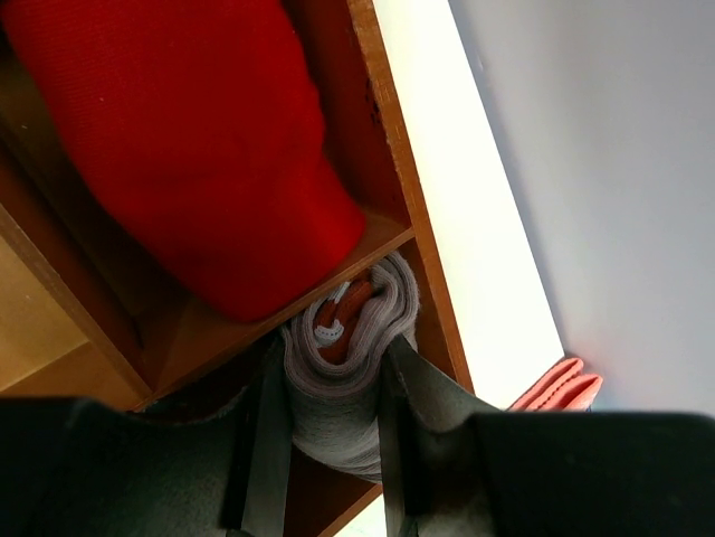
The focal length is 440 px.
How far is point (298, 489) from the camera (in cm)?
15.6
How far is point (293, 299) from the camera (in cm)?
11.9
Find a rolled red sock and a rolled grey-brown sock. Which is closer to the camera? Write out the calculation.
Rolled red sock: pixel (190, 145), depth: about 9.6 cm
Rolled grey-brown sock: pixel (346, 392), depth: about 11.6 cm
Comparison: 9.6 < 11.6
Answer: rolled red sock
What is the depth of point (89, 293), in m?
0.103
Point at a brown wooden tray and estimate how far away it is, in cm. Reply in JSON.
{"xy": [385, 134], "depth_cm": 11.4}
